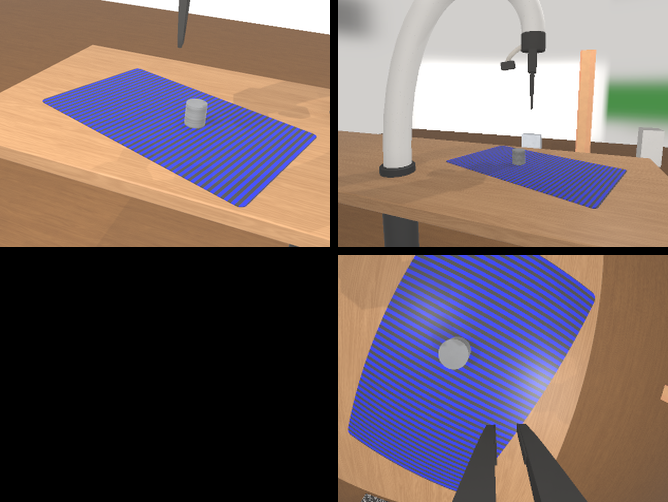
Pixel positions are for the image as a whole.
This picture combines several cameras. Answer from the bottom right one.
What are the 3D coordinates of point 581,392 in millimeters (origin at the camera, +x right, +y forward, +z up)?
(534, 1240, -106)

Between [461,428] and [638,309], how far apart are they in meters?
1.465

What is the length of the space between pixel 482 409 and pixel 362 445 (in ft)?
0.892

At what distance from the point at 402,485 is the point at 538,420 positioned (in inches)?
13.05

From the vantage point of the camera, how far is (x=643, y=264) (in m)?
1.023

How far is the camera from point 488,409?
0.308m

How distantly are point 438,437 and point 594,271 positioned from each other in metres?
0.388

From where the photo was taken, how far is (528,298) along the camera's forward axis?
0.869 feet

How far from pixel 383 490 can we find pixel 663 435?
92.34 inches

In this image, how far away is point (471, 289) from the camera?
25.3cm

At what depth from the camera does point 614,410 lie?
132.2cm

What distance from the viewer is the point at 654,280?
1067 millimetres

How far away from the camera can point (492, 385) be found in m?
0.297

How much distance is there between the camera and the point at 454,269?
242 mm

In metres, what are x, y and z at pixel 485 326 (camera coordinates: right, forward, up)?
(-0.025, 0.270, 0.075)

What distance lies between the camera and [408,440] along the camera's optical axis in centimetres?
31.2

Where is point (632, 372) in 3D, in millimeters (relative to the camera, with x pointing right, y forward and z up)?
(991, 1251, 15)
